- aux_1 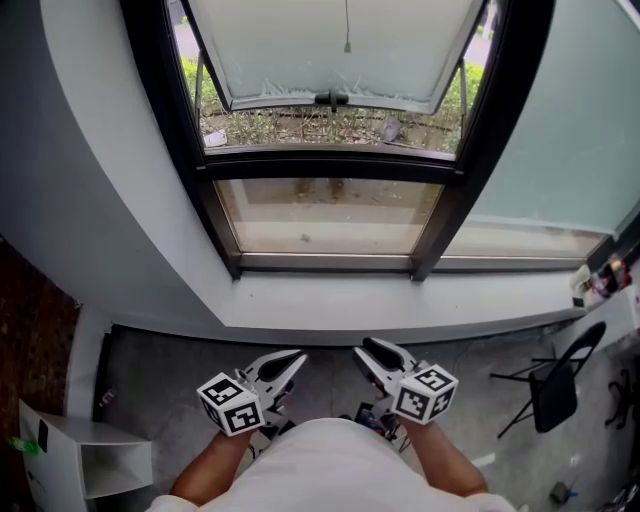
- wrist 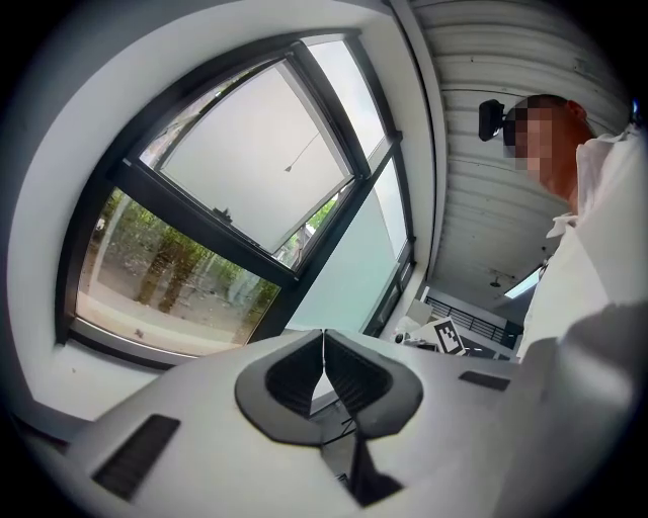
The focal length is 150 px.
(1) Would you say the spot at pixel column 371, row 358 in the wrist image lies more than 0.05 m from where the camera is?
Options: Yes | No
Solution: Yes
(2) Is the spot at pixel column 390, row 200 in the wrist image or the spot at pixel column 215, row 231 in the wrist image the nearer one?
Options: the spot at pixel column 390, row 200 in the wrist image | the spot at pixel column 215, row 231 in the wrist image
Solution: the spot at pixel column 215, row 231 in the wrist image
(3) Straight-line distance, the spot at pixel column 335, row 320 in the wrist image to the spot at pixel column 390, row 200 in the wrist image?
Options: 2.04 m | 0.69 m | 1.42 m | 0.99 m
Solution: 1.42 m
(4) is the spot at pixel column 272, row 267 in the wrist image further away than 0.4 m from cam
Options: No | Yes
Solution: Yes
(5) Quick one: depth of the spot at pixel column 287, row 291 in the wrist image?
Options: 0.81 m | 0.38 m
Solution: 0.81 m
